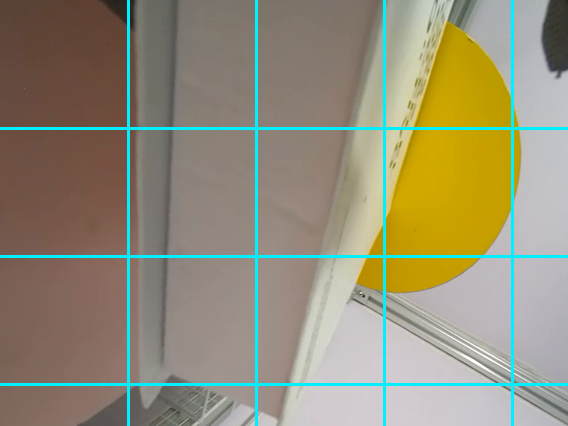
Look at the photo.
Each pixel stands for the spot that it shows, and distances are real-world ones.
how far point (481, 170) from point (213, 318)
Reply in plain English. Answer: Point (213, 318) lies at a distance from point (481, 170) of about 239 mm.
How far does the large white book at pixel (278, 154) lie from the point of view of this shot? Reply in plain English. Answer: The large white book at pixel (278, 154) has a depth from the camera of 76 mm.
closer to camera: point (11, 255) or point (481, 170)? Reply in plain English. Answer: Between point (11, 255) and point (481, 170), the one that comes first in depth is point (11, 255).
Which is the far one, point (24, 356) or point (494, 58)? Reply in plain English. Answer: Of the two, point (24, 356) and point (494, 58), the farther is point (494, 58).
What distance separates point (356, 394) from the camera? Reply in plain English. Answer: The camera depth at point (356, 394) is 448 mm.
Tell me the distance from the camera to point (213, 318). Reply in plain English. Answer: The image puts point (213, 318) at a depth of 89 mm.
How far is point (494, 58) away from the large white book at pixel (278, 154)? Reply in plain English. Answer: Straight-line distance, point (494, 58) to the large white book at pixel (278, 154): 620 mm.
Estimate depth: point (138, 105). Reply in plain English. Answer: The camera sees point (138, 105) at a depth of 78 mm.
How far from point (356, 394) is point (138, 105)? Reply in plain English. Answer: distance from point (138, 105) to point (356, 394) is roughly 450 mm
